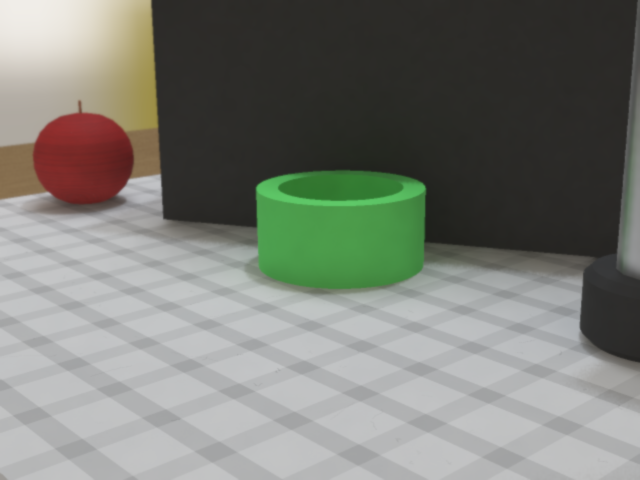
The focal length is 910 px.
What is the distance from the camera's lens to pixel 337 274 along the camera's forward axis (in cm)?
51.1

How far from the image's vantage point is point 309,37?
589 millimetres

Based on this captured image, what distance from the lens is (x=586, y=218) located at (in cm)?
55.7

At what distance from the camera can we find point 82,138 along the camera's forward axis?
2.246 feet

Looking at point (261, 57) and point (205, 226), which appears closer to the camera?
point (261, 57)

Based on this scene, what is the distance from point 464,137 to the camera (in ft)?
1.872

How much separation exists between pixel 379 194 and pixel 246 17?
5.83 inches

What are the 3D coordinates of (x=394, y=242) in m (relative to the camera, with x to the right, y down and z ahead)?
(0.042, 0.001, 0.516)

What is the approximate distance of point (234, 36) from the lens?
0.608m

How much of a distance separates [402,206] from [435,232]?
0.086m

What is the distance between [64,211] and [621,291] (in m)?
0.446

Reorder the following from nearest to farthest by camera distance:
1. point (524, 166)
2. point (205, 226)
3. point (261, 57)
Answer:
1. point (524, 166)
2. point (261, 57)
3. point (205, 226)

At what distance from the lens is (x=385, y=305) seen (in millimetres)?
486

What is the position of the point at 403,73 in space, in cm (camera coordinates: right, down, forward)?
(5.3, -10.5, 57.4)

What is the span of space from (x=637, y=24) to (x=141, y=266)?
31.6 centimetres

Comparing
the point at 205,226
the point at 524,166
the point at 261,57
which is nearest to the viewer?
the point at 524,166

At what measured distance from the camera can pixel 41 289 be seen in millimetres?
517

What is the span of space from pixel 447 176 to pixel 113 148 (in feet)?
0.876

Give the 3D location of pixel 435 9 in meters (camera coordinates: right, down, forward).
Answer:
(0.071, -0.141, 0.557)

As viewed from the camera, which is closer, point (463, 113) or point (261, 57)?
point (463, 113)

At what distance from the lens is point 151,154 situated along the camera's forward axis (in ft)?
15.710

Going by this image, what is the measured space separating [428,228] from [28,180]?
3835 mm
